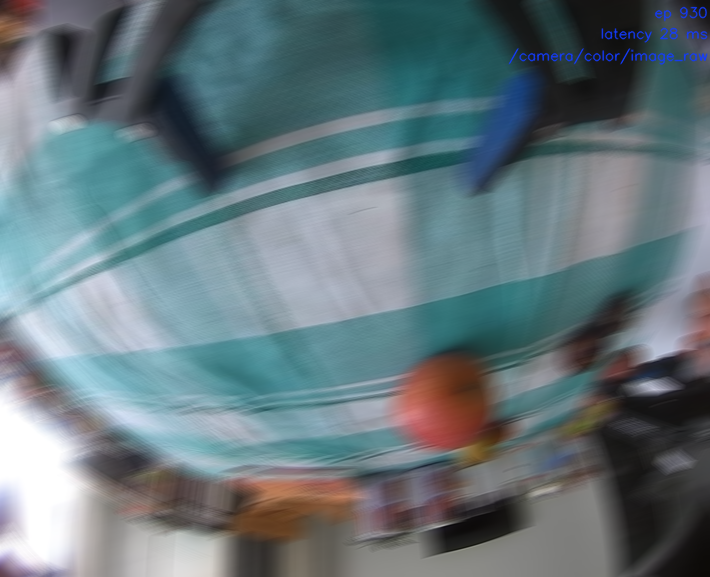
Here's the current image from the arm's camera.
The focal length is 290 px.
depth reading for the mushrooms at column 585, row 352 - 18.1 centimeters
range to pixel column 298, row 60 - 7.7 centimeters
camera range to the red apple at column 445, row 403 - 15.3 centimeters
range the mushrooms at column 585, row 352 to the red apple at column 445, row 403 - 14.9 centimeters
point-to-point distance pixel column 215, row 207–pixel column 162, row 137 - 5.5 centimeters
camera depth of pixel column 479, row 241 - 13.2 centimeters
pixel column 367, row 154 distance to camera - 10.3 centimeters
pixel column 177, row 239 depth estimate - 12.1 centimeters
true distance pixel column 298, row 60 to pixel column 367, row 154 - 4.7 centimeters
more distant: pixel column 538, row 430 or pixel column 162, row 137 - pixel column 538, row 430
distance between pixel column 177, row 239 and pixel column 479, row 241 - 15.2 centimeters
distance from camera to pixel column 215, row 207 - 11.3 centimeters
